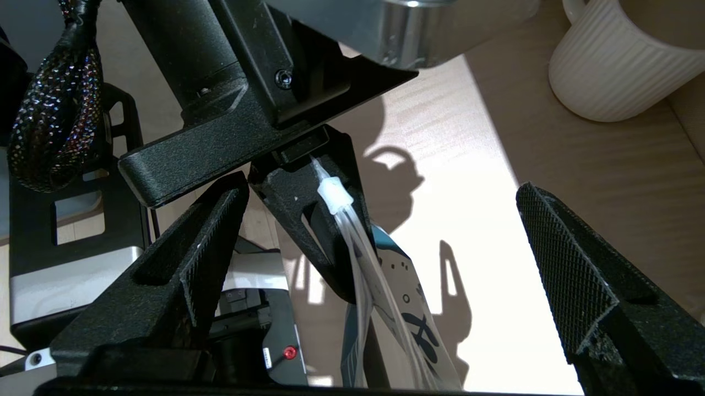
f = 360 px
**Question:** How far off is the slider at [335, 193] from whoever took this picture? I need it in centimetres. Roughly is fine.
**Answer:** It's 14 centimetres away.

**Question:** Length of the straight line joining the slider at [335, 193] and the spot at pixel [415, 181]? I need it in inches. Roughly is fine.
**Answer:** Straight line: 7 inches.

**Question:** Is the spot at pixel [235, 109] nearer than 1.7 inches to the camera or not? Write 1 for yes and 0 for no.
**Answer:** 0

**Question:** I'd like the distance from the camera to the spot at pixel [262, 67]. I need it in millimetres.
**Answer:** It's roughly 104 millimetres from the lens.

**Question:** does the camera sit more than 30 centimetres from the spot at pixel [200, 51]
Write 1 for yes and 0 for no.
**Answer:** 0

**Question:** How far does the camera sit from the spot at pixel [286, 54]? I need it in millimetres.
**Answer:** Maybe 105 millimetres.

